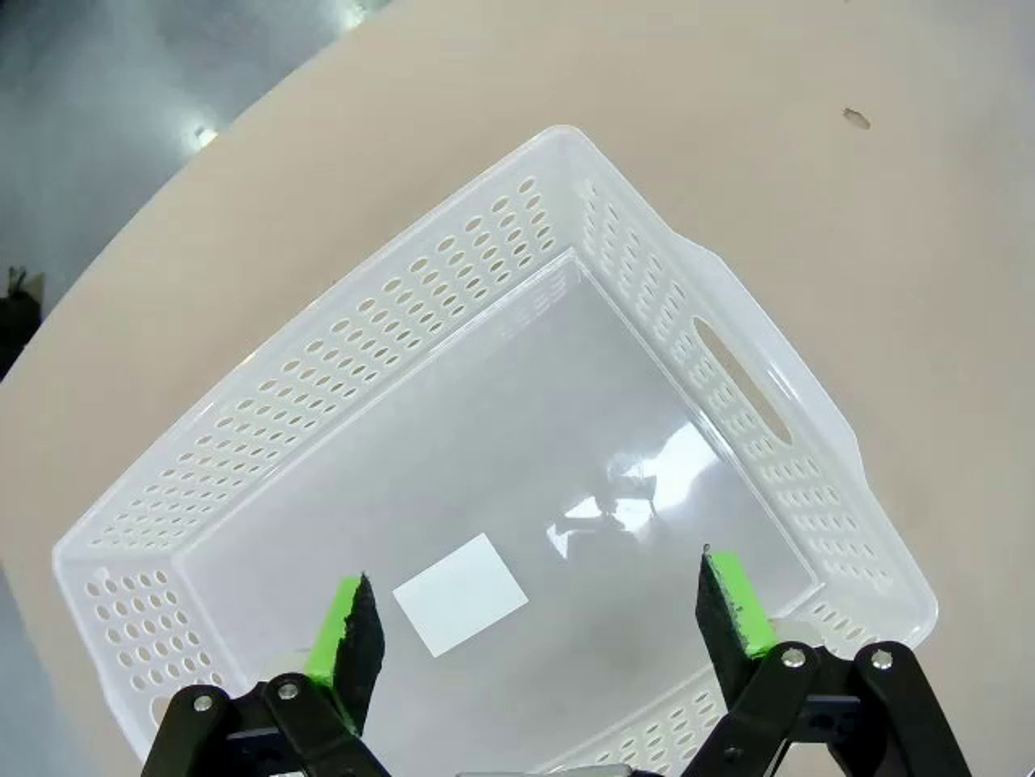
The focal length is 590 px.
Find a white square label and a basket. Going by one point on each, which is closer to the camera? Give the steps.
White square label: at (461, 591), depth ≈ 24.2 cm
Basket: at (736, 309), depth ≈ 16.9 cm
Compare the depths: 16.9 < 24.2
Closer to the camera: basket
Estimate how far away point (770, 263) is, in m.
0.24
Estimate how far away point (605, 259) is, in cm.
23.5
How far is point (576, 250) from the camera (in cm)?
25.5
